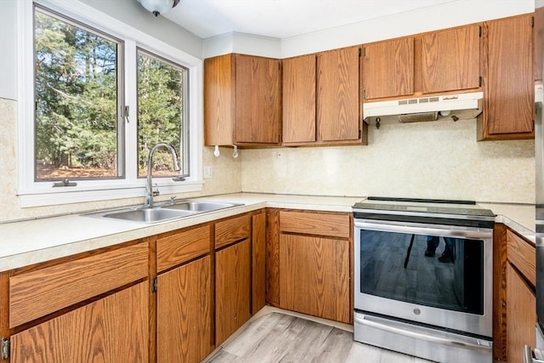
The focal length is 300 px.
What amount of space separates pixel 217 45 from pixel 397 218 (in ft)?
6.67

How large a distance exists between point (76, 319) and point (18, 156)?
2.89 feet

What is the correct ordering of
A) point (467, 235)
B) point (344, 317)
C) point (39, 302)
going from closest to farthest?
1. point (39, 302)
2. point (467, 235)
3. point (344, 317)

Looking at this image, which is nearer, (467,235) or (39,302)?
(39,302)

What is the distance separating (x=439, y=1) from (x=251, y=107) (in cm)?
157

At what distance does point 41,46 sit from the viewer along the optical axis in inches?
61.6

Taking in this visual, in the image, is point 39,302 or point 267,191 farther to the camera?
point 267,191

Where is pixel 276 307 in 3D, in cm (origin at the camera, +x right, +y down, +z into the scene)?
(4, 98, 233)

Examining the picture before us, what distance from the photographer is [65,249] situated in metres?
1.05

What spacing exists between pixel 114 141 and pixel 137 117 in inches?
9.0

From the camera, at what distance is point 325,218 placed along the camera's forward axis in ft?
7.02

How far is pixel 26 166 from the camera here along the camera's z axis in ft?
4.83

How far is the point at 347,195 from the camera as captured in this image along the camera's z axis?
106 inches

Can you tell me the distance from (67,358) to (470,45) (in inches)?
109

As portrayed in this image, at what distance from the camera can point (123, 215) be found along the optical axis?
71.3 inches

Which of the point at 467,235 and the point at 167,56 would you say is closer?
the point at 467,235

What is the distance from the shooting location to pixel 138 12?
2.03 meters

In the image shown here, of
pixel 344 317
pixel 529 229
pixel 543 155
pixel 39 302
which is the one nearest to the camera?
pixel 543 155

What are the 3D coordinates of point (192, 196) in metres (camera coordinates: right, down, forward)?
(-0.67, 0.13, 2.51)

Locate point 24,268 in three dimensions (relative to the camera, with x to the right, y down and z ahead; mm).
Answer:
(-794, 278, 956)

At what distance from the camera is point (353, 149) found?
2658 mm

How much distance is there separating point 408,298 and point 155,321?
1.51 m

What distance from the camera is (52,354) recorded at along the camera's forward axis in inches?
40.4
